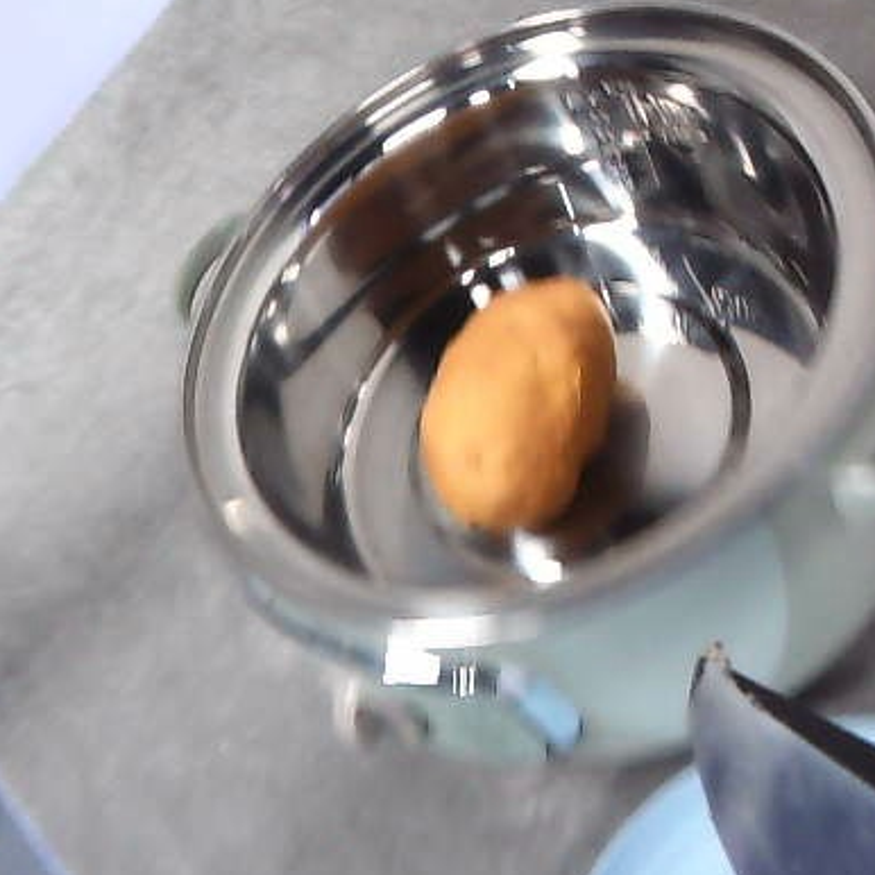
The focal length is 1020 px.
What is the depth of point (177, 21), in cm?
77.8
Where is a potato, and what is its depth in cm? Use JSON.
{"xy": [517, 406], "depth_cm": 34.0}
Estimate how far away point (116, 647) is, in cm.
50.9
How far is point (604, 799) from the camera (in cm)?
36.8
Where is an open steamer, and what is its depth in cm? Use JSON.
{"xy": [687, 604], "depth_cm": 27.2}
